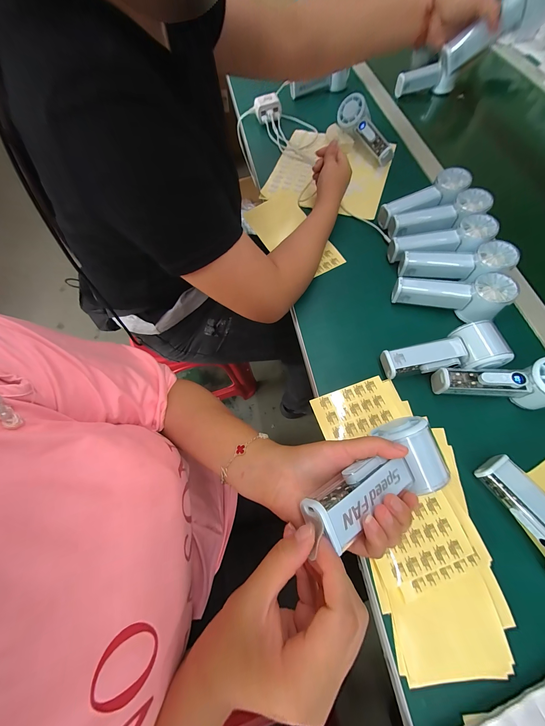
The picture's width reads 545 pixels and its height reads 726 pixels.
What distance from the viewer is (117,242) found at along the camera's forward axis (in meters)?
0.326

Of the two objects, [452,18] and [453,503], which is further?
[452,18]

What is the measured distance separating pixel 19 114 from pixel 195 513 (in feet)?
1.609

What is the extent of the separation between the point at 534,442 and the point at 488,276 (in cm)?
23.5

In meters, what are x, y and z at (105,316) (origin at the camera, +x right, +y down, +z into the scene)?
(-0.363, -0.102, 0.549)

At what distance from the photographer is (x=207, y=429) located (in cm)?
27.4

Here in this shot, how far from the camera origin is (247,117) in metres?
0.630

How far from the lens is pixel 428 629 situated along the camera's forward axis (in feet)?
0.850

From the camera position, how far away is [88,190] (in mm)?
270

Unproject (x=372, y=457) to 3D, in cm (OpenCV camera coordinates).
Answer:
(8.8, 8.4, 22.2)

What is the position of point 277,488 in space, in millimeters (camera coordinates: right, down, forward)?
(4, 105, 211)

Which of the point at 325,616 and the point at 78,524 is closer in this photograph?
the point at 325,616

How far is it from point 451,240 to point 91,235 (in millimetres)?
541

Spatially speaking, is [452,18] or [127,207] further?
[452,18]

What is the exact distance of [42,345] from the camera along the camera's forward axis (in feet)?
0.681

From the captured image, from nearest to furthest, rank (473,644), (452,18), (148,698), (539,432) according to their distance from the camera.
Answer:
(148,698) < (473,644) < (539,432) < (452,18)

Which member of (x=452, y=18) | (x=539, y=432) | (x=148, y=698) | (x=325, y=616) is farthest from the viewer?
(x=452, y=18)

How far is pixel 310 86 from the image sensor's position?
650 mm

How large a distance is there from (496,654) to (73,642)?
0.383m

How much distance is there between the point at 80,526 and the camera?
0.187 metres

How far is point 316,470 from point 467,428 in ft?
0.835

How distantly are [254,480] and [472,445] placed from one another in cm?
29.8

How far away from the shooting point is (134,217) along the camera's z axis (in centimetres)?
27.6
